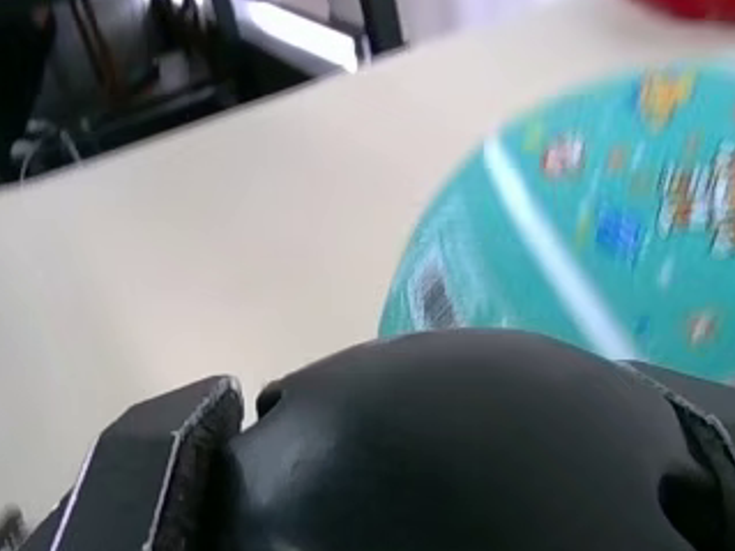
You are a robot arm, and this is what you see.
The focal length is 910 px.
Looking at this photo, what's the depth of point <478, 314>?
19.5 cm

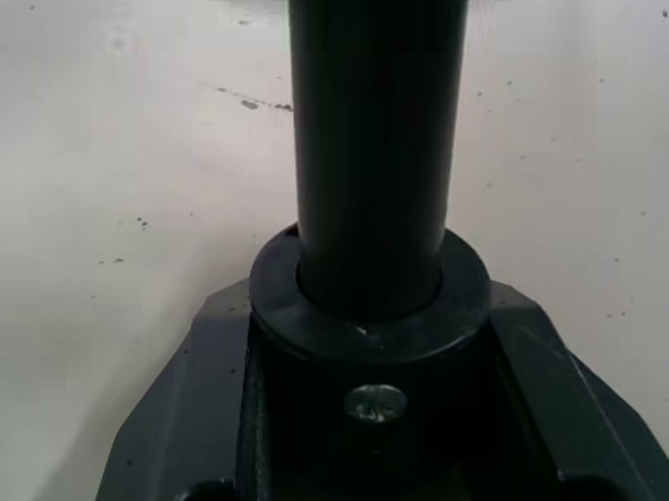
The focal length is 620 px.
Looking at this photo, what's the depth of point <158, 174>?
12.7 cm

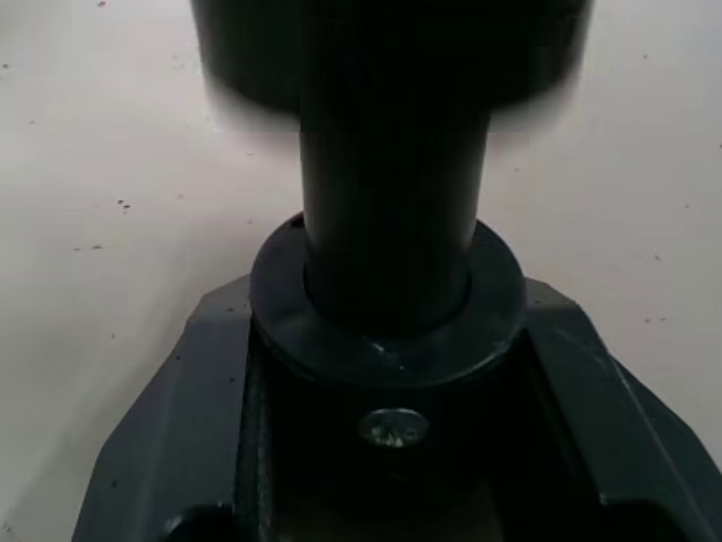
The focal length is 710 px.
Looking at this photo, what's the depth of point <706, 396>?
10.2 cm

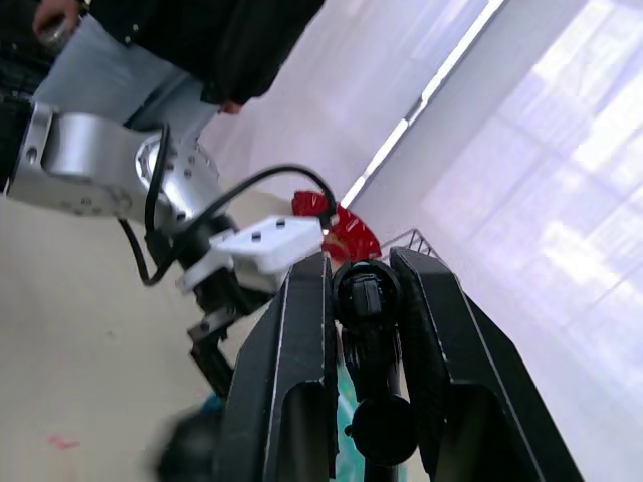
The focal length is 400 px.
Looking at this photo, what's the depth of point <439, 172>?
99.5 cm

